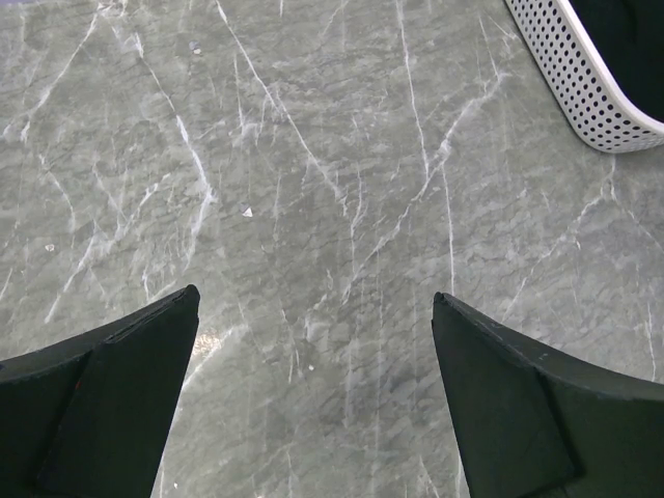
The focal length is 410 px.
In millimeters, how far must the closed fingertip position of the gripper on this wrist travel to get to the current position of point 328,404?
244

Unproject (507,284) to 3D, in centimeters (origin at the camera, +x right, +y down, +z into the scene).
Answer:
(18.6, 3.5, 42.5)

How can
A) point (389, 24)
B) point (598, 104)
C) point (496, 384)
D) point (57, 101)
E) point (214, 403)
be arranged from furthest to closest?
point (389, 24)
point (598, 104)
point (57, 101)
point (214, 403)
point (496, 384)

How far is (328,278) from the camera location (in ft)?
1.29

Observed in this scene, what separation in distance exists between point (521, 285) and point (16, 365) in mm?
437

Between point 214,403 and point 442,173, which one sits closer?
point 214,403

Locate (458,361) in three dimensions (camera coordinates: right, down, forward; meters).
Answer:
(0.038, 0.033, 0.120)

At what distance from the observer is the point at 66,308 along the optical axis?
34.7cm

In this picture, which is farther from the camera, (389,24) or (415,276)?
(389,24)

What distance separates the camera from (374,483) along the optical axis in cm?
35.0

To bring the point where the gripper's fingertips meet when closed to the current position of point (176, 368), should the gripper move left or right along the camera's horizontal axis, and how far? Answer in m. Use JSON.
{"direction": "left", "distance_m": 0.043}

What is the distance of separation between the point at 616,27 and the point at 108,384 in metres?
0.68

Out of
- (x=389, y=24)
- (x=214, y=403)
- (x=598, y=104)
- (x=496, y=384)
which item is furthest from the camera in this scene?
(x=389, y=24)

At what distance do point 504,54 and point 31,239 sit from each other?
1.859 ft

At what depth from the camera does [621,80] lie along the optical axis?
49.8 cm

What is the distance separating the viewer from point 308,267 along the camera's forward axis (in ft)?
1.29

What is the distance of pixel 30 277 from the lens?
0.35 meters

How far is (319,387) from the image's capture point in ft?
1.20

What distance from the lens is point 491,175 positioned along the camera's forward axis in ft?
1.51

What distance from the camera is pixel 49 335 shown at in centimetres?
33.9

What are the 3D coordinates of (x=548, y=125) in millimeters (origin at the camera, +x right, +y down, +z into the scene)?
(267, -156, 494)

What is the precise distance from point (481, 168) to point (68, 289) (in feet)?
1.42

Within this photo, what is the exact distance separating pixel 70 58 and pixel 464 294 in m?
0.47

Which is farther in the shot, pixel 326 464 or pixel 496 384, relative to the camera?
pixel 326 464

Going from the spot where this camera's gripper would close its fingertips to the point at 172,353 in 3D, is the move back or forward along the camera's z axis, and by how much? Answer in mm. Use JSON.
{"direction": "back", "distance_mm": 24}

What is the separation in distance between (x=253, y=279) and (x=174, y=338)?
0.26 meters

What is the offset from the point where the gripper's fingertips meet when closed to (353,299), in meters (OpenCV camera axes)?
(0.028, 0.028, 0.243)
